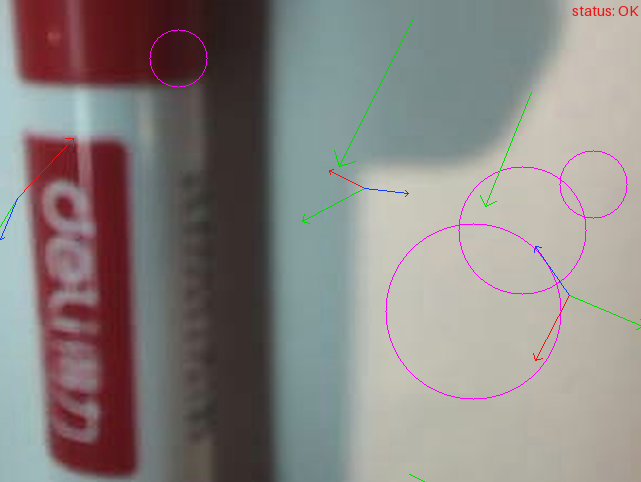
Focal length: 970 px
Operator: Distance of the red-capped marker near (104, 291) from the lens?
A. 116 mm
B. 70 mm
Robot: B
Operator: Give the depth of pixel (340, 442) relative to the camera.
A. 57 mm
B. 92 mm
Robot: B
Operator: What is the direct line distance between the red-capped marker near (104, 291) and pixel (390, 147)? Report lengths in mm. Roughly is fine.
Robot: 29 mm
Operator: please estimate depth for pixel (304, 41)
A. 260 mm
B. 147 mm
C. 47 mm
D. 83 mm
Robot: D
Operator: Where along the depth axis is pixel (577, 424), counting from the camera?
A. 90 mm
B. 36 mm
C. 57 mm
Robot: A
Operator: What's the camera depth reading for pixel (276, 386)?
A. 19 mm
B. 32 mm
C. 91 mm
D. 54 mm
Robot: C
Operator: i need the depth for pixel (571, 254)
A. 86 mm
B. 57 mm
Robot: A
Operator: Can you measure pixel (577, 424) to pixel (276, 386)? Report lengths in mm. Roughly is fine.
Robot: 27 mm
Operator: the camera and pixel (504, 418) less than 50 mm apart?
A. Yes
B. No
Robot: B
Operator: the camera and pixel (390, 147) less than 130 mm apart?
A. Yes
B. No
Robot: A
